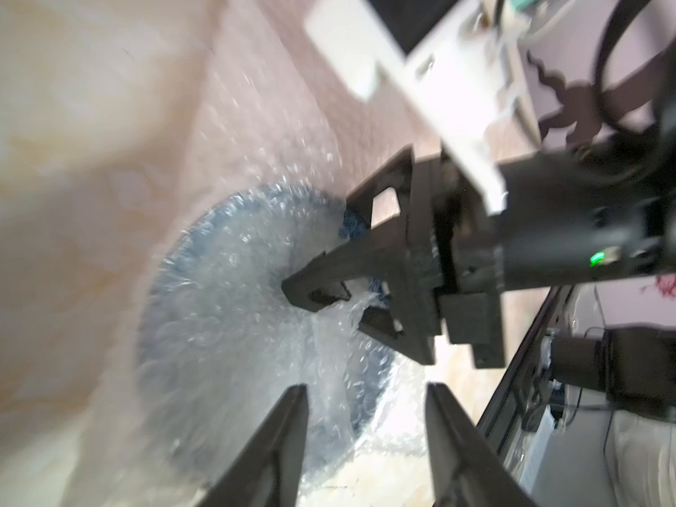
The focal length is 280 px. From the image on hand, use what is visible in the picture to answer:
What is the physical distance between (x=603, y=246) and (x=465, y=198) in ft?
0.176

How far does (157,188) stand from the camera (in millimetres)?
148

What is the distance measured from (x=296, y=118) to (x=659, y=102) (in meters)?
0.179

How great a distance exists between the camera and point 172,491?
14.1 centimetres

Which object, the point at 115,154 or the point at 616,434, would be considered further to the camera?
the point at 616,434

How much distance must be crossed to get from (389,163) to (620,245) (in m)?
0.108

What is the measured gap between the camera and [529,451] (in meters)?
0.322

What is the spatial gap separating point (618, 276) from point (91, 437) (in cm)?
22.1

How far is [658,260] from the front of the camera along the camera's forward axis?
0.094 metres

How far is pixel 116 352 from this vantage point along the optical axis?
13.4 cm

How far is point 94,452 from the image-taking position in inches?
5.04

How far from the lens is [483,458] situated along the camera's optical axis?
0.062 m

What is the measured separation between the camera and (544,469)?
34.3cm

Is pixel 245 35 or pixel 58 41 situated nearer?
pixel 58 41

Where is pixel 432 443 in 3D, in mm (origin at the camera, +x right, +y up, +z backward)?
(30, -56, -88)

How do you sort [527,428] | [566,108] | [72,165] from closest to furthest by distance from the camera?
[72,165], [527,428], [566,108]

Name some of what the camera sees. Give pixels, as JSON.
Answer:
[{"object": "blue-patterned bowl", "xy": [219, 315]}]

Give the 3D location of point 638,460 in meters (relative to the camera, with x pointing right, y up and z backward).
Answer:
(0.549, -0.355, -0.473)
